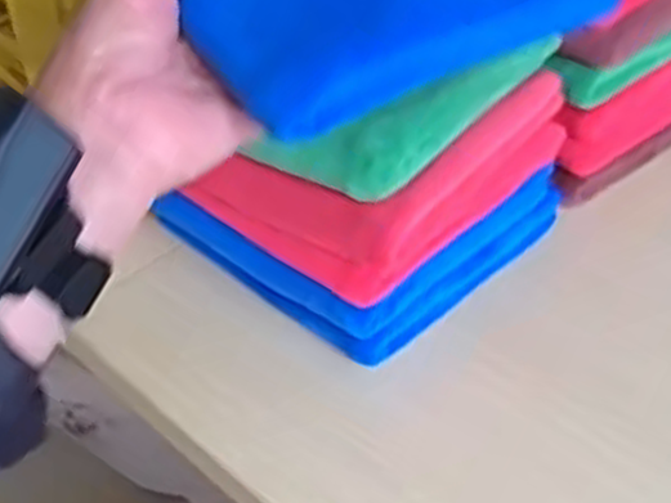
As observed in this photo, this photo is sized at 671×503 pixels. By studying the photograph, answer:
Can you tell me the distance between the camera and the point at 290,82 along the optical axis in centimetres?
35.6

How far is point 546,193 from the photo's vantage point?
0.58 metres

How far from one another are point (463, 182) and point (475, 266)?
80 mm

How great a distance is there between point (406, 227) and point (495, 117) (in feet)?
0.30

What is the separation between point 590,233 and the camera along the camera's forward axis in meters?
0.61

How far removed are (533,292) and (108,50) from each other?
0.30 m

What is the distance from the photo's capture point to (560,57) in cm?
55.3

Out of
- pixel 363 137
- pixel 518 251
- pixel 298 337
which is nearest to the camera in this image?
pixel 363 137

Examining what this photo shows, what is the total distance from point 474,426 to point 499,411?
1.6 centimetres

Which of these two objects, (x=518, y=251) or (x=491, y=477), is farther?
(x=518, y=251)

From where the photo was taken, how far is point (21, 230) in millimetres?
289

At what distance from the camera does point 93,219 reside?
0.34 meters

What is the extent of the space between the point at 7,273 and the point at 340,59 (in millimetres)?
141

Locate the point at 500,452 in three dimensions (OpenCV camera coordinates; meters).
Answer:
(0.078, 0.096, 0.472)

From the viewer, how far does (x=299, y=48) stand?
1.166 ft

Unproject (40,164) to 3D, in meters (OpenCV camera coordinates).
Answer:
(-0.087, -0.026, 0.288)

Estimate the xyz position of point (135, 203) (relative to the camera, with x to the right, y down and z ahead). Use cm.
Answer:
(-7.0, -1.7, 34.6)

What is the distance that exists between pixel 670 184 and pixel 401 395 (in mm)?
282

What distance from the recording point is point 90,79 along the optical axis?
340 millimetres

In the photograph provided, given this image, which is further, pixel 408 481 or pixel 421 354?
pixel 421 354

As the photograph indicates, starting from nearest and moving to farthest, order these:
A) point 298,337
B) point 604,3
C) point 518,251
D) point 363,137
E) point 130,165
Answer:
point 130,165, point 604,3, point 363,137, point 298,337, point 518,251

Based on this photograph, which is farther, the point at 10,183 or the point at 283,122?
the point at 283,122

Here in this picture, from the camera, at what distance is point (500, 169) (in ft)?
1.71
